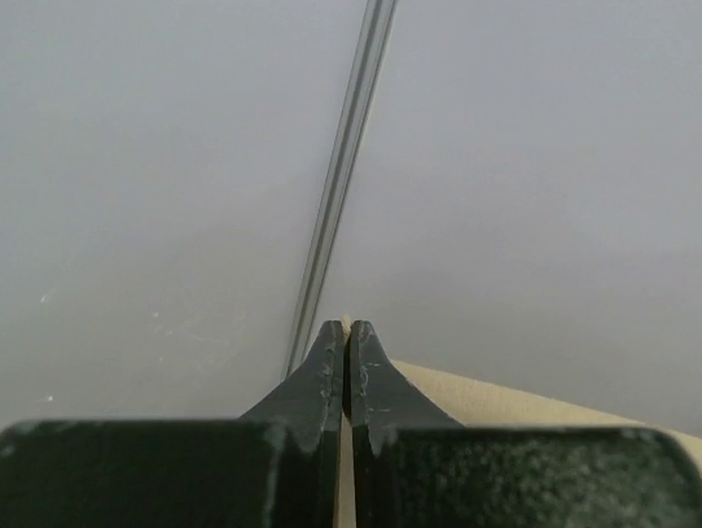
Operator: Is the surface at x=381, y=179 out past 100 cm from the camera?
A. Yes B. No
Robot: B.
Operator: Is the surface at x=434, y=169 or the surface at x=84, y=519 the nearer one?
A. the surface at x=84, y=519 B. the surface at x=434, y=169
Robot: A.
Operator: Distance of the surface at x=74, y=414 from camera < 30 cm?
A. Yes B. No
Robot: B.
